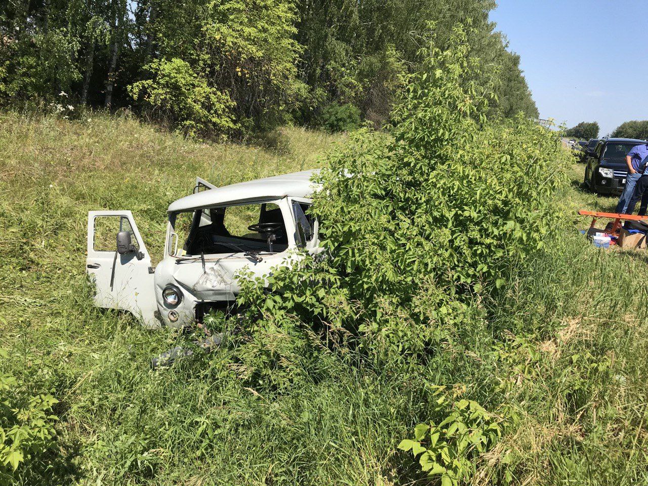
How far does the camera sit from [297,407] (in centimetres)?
377

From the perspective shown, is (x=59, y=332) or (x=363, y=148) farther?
(x=59, y=332)

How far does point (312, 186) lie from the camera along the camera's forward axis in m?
4.50

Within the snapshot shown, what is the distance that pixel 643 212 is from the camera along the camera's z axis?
33.6ft

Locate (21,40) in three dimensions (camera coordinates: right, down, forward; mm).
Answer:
(-7387, -4943, 10938)

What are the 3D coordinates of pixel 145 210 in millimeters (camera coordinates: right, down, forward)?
(-3584, -644, 8984)

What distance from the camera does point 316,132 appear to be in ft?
75.2

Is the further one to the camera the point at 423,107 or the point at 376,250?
the point at 423,107

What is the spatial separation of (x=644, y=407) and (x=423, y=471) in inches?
66.1

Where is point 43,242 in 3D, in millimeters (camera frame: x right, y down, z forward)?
(-4580, -12, 7332)

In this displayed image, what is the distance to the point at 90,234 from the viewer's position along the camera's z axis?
18.3 feet

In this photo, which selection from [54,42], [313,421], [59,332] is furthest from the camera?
[54,42]

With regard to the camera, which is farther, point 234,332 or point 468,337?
point 234,332

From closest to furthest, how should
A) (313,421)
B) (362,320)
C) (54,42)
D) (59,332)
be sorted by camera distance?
(313,421)
(362,320)
(59,332)
(54,42)

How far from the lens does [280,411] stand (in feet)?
12.0

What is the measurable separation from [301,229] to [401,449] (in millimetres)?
2418

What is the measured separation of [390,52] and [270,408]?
84.3 feet

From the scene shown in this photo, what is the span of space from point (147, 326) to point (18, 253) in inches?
126

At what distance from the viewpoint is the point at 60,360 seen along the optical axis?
15.5 ft

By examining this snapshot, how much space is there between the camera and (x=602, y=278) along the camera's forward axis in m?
5.01

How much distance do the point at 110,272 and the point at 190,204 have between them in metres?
1.49

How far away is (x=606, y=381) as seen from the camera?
11.1ft

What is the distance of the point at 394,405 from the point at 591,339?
5.67 feet
